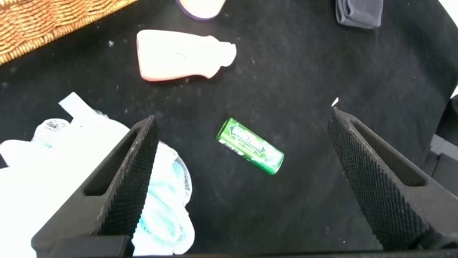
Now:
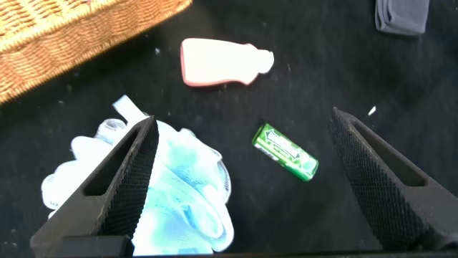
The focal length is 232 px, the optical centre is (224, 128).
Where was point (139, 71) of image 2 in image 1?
[90, 65]
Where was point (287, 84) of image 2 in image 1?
[251, 77]
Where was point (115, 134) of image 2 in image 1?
[57, 136]
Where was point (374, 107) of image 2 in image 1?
[337, 98]
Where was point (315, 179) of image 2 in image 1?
[281, 172]
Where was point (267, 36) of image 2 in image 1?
[229, 27]
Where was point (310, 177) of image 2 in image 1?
[276, 170]
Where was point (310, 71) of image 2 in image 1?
[275, 63]
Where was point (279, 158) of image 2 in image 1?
[244, 153]
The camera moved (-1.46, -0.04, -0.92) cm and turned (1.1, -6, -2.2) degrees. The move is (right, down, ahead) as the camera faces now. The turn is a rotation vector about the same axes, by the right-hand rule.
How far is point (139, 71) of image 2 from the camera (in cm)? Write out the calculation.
Match in image 1: (90, 65)
Lens distortion: small
With the camera's turn undone = (90, 65) rotated by (-1.1, 6, 2.2) degrees = (123, 69)
Parallax in x = 123 − 139 = -16 px
Pixels from centre = 123 − 224 = -101 px
Depth = (focal length × move right − pixels from centre × move ahead) / parallax = (232 × (-1.46) − (-101) × (-0.92)) / (-16) = (-338.72 − 92.92) / (-16) = -431.64 / (-16) = 27.0 cm
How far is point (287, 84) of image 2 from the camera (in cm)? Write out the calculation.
Match in image 1: (251, 77)
Lens distortion: small
With the camera's turn undone = (251, 77) rotated by (-1.1, 6, 2.2) degrees = (278, 82)
Parallax in x = 278 − 287 = -9 px, too small to triangulate
Depth by eye ≈ 31.3 cm
